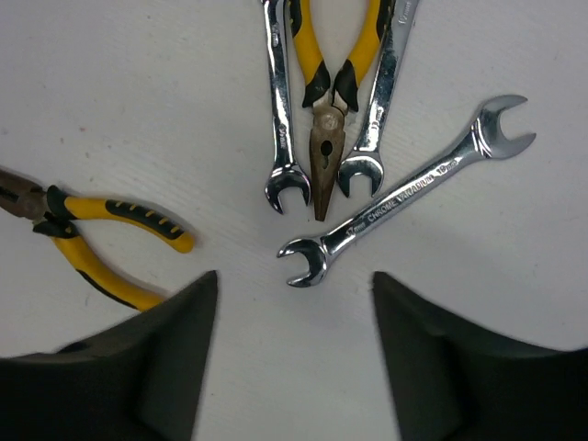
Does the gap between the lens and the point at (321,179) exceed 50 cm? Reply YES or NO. NO.
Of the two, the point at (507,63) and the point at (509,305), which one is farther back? The point at (509,305).
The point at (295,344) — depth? About 25.2 cm.
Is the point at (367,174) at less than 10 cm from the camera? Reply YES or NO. NO.
